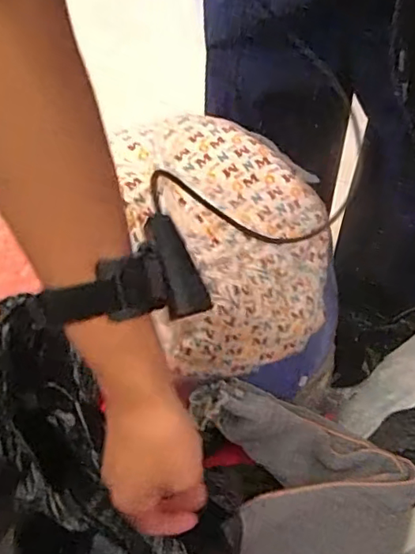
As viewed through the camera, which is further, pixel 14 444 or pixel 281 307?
pixel 14 444

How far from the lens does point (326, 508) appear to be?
1.687 ft

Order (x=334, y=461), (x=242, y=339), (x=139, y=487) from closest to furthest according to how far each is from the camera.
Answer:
(x=139, y=487) < (x=242, y=339) < (x=334, y=461)

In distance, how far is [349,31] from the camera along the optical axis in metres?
0.54

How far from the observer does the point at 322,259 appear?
52.8 centimetres

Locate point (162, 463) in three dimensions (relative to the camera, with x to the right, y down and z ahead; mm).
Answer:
(-29, 122, 344)

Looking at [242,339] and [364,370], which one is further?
[364,370]

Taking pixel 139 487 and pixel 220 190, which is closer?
pixel 139 487

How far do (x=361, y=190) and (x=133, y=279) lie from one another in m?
0.38

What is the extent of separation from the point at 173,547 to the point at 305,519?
5.53 inches

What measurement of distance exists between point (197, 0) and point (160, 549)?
140.9 centimetres

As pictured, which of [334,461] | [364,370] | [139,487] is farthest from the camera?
[364,370]

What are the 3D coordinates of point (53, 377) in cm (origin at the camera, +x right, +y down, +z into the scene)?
(-17.1, 11.8, 63.2)

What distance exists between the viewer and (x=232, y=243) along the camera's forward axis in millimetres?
491

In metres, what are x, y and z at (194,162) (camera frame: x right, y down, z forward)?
(-0.009, -0.102, 0.531)

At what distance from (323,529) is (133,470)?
26.5cm

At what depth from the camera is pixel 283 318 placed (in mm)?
498

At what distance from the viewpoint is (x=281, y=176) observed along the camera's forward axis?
0.54m

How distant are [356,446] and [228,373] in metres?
0.18

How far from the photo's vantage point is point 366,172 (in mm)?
606

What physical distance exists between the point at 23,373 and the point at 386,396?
41.3cm

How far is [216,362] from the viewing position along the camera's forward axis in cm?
49.7

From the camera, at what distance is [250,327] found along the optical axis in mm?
476
